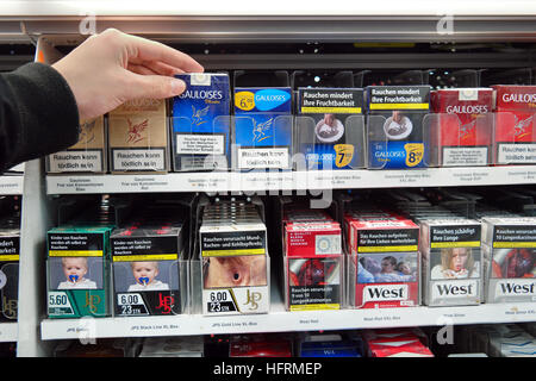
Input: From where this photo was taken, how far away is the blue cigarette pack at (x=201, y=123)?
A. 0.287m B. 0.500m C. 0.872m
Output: B
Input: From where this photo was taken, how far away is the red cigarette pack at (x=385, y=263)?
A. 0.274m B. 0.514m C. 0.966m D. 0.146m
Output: B
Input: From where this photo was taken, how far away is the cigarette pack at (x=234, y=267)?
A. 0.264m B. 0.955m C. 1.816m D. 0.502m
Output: D
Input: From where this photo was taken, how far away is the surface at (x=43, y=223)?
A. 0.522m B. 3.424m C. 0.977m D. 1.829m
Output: A
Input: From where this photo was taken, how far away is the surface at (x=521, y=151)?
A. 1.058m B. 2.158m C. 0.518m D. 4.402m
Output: C
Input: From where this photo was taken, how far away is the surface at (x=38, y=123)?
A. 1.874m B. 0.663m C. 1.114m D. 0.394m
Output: D
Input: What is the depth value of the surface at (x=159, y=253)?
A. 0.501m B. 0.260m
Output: A
